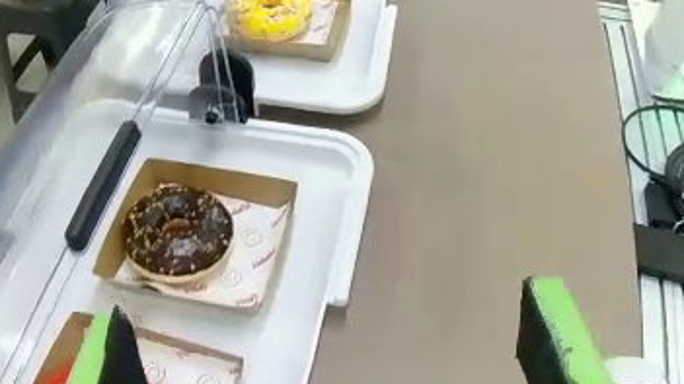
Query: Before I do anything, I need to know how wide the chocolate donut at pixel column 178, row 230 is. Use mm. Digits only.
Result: 87
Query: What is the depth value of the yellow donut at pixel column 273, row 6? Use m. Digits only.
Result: 0.795
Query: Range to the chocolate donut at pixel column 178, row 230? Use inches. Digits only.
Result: 22.6
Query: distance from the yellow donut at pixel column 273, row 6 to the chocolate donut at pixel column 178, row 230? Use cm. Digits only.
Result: 31.8
